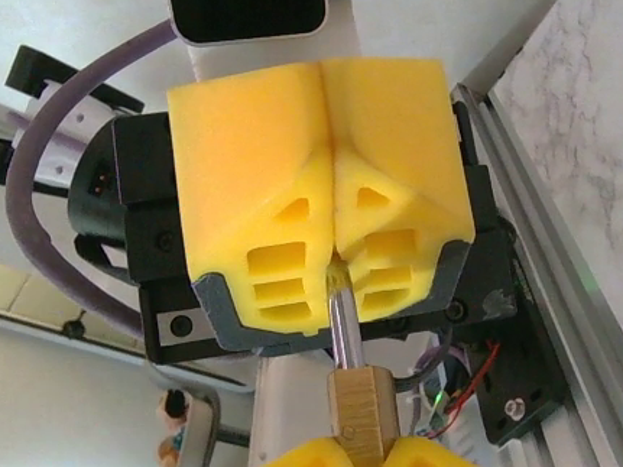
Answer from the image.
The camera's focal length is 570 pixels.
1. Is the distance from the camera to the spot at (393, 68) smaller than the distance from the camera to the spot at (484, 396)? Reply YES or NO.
YES
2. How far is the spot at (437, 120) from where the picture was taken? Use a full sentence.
By my estimate, the spot at (437, 120) is 8.5 centimeters from the camera.
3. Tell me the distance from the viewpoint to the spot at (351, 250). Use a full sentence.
Along the camera's viewing axis, the spot at (351, 250) is 8.9 centimeters out.
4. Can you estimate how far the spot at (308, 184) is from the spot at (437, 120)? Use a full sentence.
The 3D distance between the spot at (437, 120) and the spot at (308, 184) comes to 2.5 centimeters.
